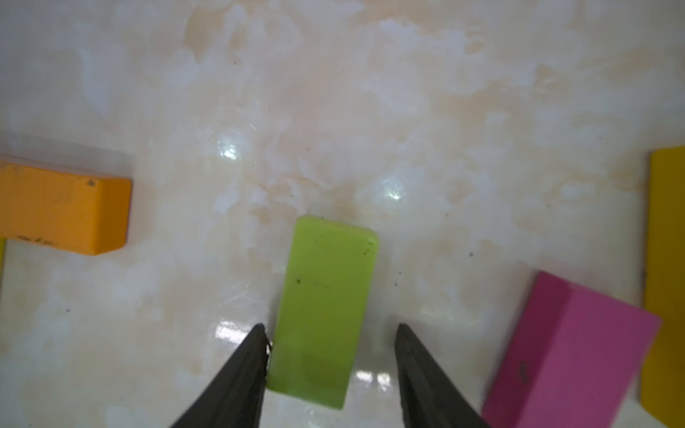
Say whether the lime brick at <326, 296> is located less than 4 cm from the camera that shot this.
no
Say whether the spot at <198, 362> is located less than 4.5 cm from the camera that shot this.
no
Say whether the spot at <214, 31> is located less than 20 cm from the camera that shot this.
yes
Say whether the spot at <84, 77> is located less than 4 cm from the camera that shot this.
no
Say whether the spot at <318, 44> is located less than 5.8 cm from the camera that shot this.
no
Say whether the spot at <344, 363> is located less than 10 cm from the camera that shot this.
yes
